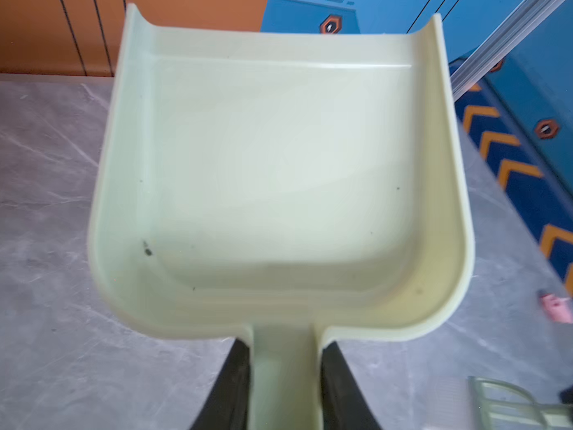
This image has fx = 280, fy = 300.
For a straight-on approach to the dustpan at (279, 224), shift the end effector 0.0 in left and 0.8 in up.
The depth of the dustpan at (279, 224) is 4.5 in.
